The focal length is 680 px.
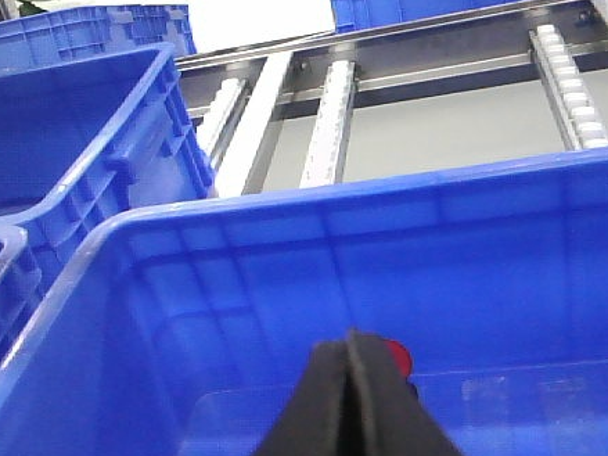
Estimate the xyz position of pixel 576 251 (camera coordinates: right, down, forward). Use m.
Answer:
(0.158, 0.014, 0.386)

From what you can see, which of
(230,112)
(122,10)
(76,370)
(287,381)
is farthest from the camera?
(122,10)

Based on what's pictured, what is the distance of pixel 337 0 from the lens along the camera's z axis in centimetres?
128.7

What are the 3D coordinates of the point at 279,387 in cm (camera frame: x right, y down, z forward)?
(-1.7, 11.3, 48.8)

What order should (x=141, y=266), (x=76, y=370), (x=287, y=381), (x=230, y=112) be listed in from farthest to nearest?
(x=230, y=112) → (x=287, y=381) → (x=141, y=266) → (x=76, y=370)

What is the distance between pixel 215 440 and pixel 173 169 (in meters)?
0.290

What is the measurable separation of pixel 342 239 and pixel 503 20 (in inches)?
25.88

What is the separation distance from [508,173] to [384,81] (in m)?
0.660

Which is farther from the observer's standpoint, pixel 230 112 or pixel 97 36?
pixel 97 36

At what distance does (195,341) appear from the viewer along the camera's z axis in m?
0.472

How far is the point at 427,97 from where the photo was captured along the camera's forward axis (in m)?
0.984

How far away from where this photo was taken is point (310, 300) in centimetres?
43.6

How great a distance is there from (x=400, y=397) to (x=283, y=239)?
31.9 cm

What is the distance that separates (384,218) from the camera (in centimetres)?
39.0

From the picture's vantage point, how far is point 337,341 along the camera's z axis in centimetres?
11.3

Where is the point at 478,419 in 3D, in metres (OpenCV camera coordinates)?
(0.110, 0.120, 0.428)

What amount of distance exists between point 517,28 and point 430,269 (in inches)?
25.43

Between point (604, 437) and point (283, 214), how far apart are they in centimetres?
22.9

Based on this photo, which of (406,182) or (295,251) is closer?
(406,182)

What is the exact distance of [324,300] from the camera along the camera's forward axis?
435mm

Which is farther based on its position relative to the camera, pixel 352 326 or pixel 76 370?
pixel 352 326

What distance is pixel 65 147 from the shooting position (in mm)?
783

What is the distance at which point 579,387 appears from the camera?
1.393ft
